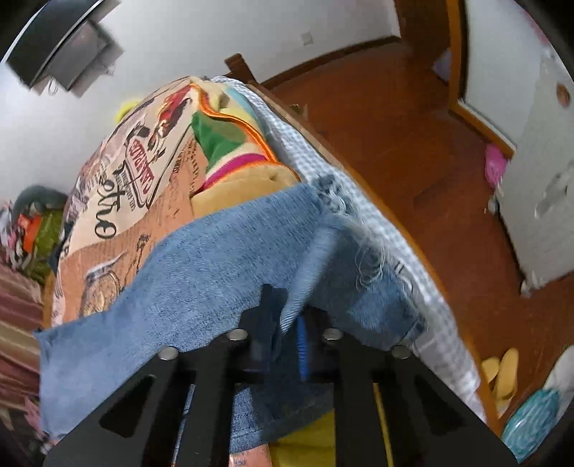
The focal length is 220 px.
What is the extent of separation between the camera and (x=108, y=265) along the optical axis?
29.0 centimetres

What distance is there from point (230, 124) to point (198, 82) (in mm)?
304

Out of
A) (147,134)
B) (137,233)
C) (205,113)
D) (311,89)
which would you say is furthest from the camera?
(311,89)

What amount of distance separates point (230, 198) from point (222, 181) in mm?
28

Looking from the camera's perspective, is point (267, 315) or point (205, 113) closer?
point (267, 315)

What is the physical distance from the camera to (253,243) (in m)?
0.13

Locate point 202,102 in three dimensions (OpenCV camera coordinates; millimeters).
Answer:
(-120, -208, 279)

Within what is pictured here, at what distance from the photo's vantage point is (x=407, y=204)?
66.6 centimetres

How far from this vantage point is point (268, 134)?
1.204ft

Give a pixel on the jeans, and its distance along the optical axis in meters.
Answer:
[222,258], 0.130 meters

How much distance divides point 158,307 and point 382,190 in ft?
2.54

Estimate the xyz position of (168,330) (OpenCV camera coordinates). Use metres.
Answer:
(-0.070, 0.057, 0.117)

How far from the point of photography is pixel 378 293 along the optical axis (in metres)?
0.13

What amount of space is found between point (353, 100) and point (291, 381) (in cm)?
123.9

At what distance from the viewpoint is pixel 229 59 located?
0.60 meters

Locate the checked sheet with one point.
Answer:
(413, 277)

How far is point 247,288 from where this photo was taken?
0.396 feet

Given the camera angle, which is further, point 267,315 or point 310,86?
point 310,86

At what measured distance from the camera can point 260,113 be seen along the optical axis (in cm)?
41.2
